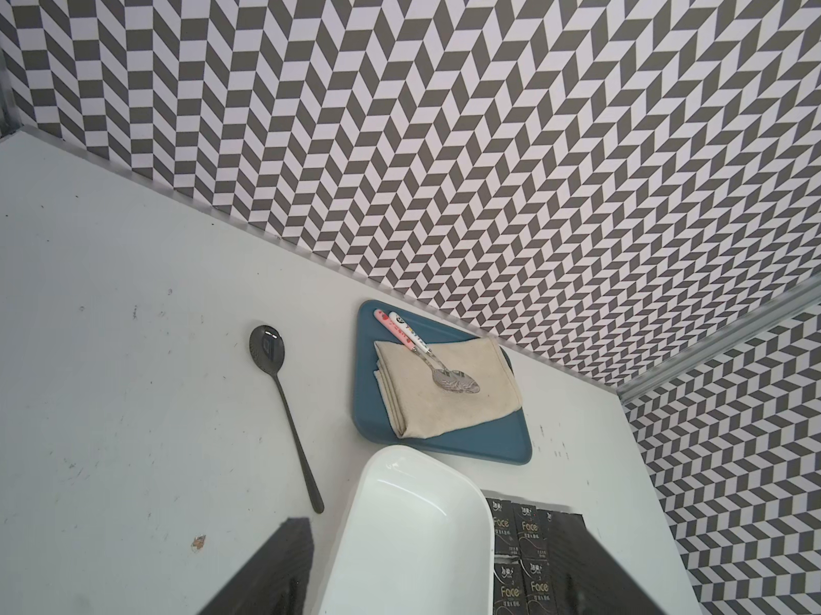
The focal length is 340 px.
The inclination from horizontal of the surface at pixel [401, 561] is 2°.
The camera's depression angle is 39°.
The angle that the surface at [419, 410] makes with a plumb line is 86°.
